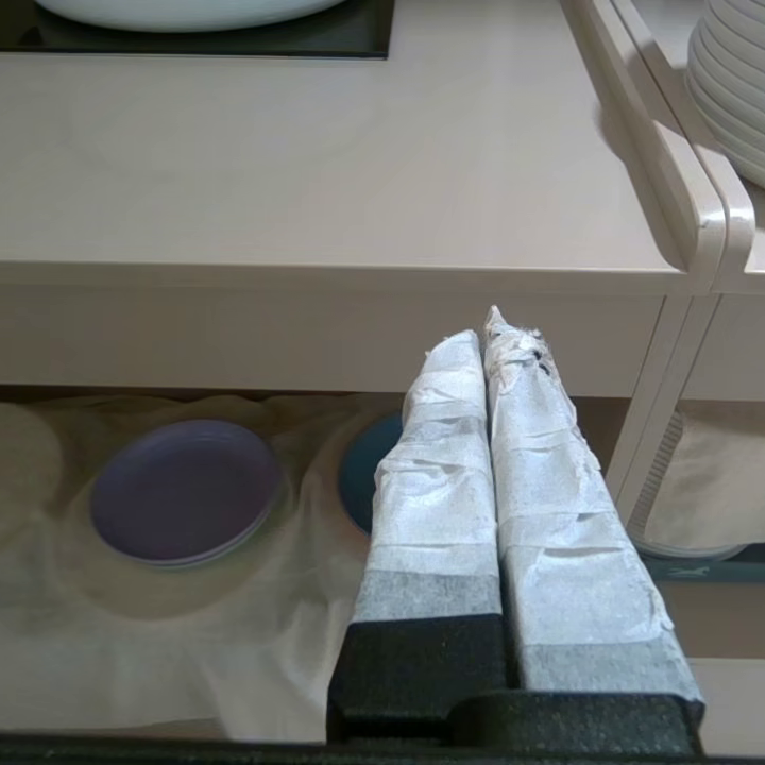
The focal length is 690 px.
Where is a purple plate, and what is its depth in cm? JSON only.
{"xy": [186, 490], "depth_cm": 74.0}
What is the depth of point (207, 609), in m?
0.65
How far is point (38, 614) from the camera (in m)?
0.66
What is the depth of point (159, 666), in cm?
67.9
